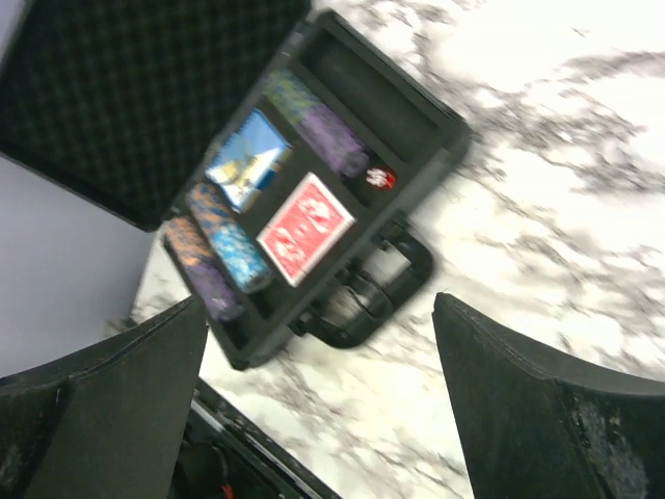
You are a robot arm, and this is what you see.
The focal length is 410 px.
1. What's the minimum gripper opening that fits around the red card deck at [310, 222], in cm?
8.9cm.
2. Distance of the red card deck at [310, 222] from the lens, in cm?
38.4cm.
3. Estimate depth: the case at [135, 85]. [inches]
17.2in.
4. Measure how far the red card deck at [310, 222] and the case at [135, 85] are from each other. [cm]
25.1cm.
